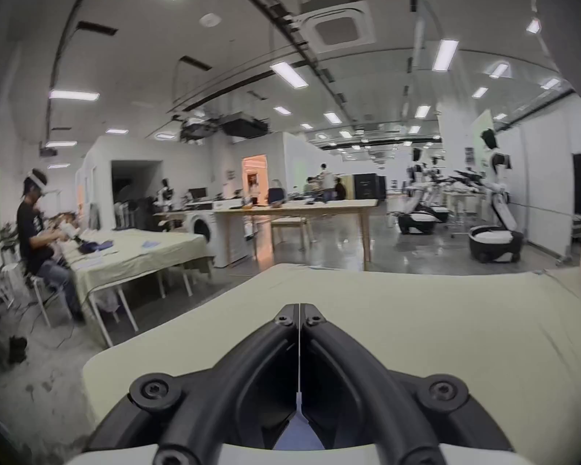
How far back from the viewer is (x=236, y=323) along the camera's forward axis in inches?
25.26

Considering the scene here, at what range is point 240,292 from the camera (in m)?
0.872

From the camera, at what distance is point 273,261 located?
2.629 meters

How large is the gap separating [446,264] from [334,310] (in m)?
1.995

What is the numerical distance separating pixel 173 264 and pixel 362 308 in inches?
53.82

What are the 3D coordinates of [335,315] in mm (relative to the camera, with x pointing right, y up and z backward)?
(148, -282, -656)

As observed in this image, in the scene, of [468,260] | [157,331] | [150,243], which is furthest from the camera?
[468,260]

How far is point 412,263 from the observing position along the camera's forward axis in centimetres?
209.5

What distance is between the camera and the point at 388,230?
11.989 ft

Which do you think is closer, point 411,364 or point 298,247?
point 411,364

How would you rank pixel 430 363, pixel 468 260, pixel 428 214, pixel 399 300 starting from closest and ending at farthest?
pixel 430 363 → pixel 399 300 → pixel 468 260 → pixel 428 214

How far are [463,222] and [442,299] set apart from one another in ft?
13.481

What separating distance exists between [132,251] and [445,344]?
1731 mm

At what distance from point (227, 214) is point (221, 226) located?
18.4cm

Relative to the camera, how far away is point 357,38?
2124mm

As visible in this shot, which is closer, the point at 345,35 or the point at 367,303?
the point at 367,303

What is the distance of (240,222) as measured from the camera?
2.645 meters

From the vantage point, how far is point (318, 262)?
2.489 m

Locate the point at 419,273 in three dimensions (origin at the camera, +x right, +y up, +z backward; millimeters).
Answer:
(1312, -445, -1836)

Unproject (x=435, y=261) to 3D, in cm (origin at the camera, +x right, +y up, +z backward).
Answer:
(166.4, -37.3, -200.8)

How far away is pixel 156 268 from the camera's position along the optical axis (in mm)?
1281

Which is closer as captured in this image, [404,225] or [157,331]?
[157,331]

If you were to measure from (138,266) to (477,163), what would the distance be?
21.291 ft
